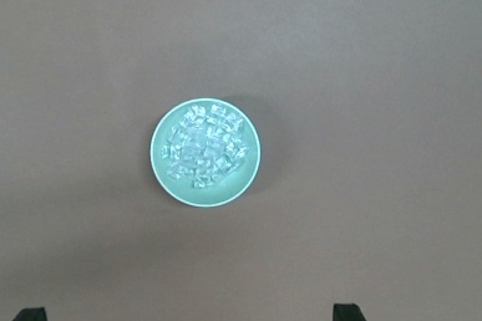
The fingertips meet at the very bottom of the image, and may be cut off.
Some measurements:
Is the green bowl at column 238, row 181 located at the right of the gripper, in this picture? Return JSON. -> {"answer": true}
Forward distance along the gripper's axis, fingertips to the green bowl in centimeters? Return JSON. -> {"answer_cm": 44.4}
